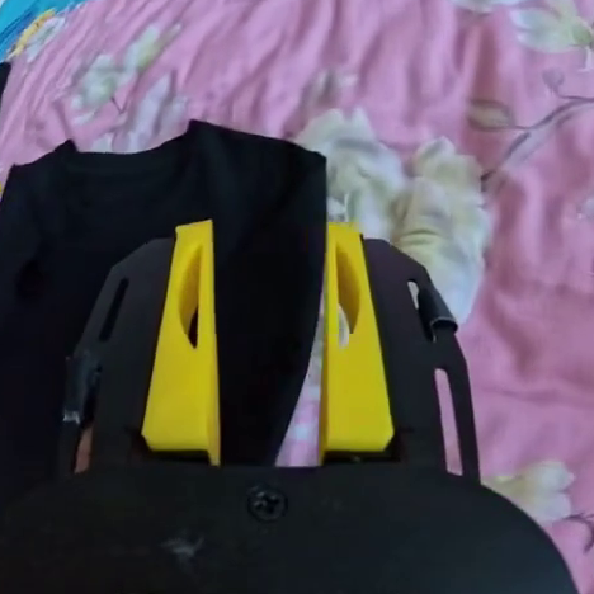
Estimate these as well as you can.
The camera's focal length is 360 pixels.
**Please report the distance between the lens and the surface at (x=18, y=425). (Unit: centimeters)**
approx. 29.1 centimeters

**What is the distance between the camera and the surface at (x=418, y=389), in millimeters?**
approx. 74 millimeters

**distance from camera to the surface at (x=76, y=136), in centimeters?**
approx. 33.7 centimeters

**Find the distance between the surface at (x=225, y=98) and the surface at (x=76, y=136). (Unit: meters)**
approx. 0.211 meters

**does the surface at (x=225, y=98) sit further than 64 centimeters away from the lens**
nope

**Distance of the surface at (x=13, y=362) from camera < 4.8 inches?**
nope

